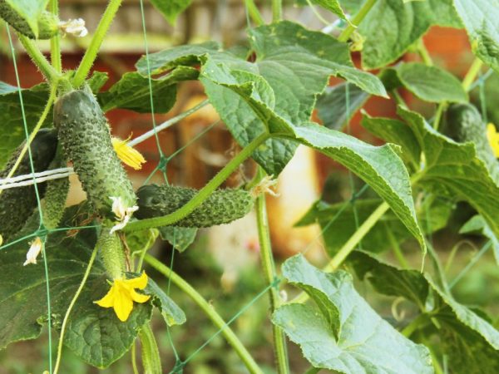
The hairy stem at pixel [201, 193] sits 36in from the camera.
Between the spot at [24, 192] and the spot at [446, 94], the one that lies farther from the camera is the spot at [446, 94].
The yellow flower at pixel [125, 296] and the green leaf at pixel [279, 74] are 9in apart.
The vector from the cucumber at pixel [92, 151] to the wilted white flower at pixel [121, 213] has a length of 2in.
